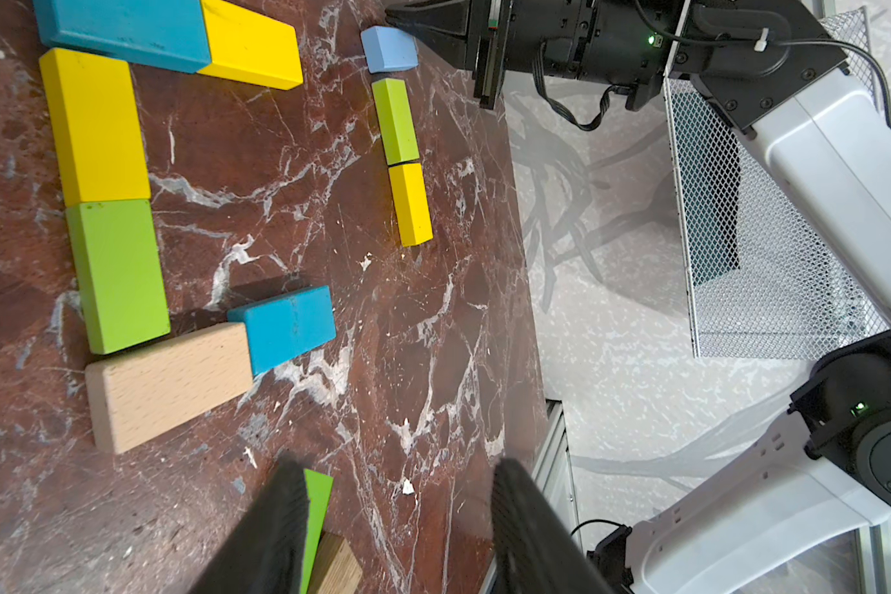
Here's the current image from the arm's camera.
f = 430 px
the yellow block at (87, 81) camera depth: 15.4 cm
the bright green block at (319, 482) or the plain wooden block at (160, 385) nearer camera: The plain wooden block
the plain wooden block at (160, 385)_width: 3.1 cm
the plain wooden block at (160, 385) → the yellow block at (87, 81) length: 10.7 cm
